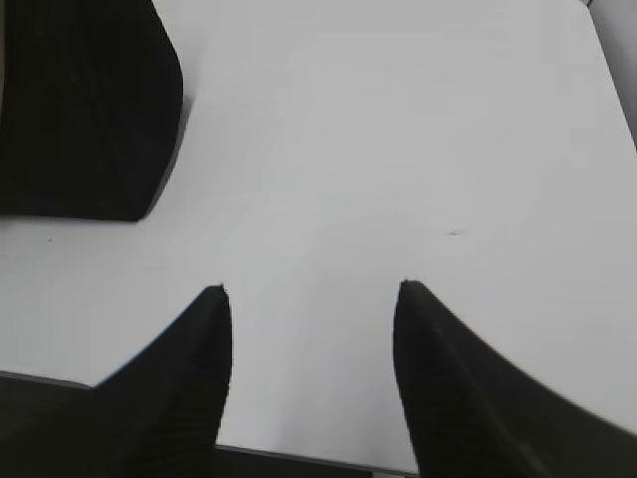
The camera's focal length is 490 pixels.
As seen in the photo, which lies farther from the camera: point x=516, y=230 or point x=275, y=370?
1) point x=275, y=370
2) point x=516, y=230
2) point x=516, y=230
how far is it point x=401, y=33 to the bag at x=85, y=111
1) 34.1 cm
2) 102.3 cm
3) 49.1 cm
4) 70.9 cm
1) 34.1 cm
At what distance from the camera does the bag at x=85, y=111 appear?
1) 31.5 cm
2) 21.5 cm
1) 31.5 cm
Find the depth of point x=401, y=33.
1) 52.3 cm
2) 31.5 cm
1) 52.3 cm
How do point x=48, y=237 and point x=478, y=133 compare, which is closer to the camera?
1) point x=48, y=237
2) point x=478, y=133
1) point x=48, y=237
